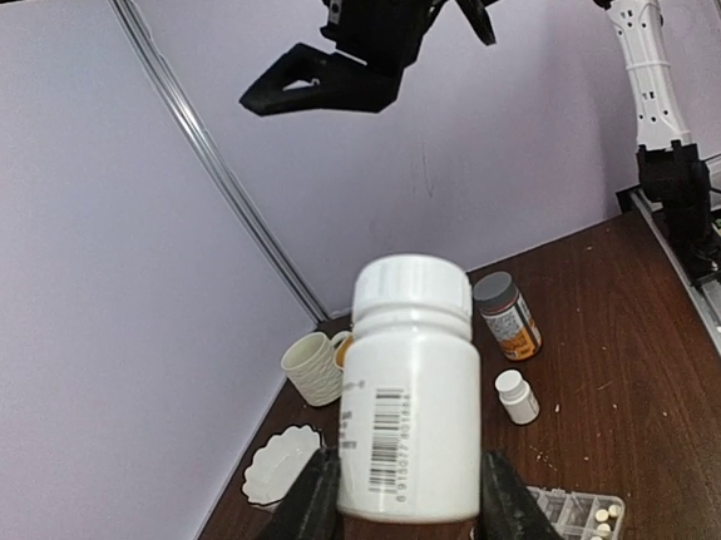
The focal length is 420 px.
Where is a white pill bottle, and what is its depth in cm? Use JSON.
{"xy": [410, 409], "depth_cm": 7.9}
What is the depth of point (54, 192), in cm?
51.7
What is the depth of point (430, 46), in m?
0.66
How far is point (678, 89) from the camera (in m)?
0.59
